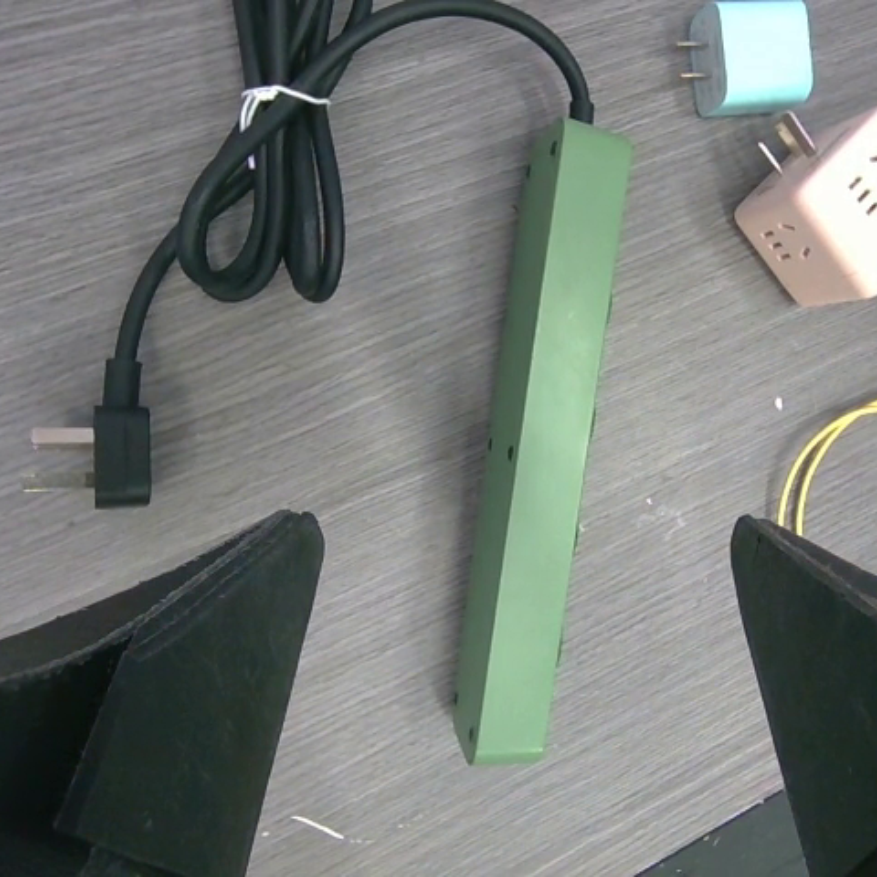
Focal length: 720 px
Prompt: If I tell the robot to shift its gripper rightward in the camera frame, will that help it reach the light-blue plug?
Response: yes

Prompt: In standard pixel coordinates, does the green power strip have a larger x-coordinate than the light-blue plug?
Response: no

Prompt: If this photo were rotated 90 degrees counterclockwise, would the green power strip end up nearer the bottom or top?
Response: top

